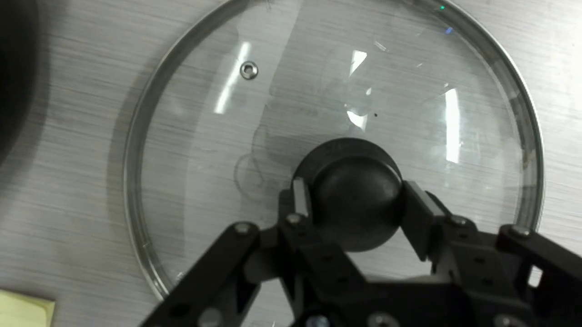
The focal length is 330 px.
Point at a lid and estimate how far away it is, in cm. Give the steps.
Position in the image: (292, 74)
Edges: (125, 161), (526, 87)
Size in the image = sqrt((526 - 125)^2 + (161 - 87)^2) = 408 px
Physical size ≈ 24.8 cm
Distance = focal length * physical size / size in the image = 330 * 24.8 / 408 = 20.1 cm
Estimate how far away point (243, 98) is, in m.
0.20
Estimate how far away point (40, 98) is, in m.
0.20
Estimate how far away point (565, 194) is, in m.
0.22
